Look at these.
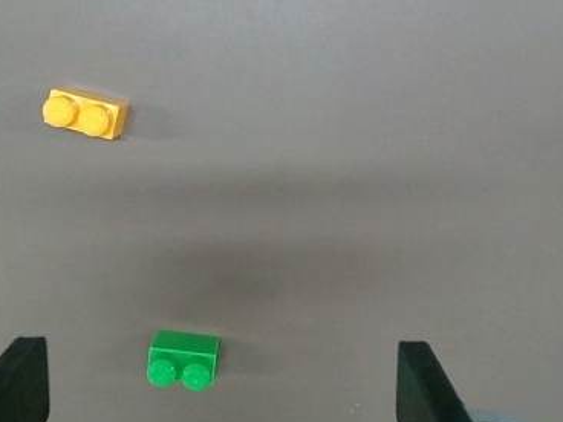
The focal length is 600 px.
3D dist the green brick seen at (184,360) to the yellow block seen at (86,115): 24.1 cm
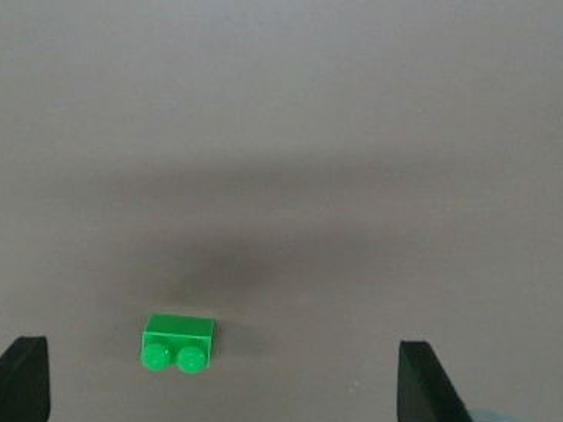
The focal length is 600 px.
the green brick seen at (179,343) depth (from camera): 53.6 cm
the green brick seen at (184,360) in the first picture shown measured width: 6.5 cm
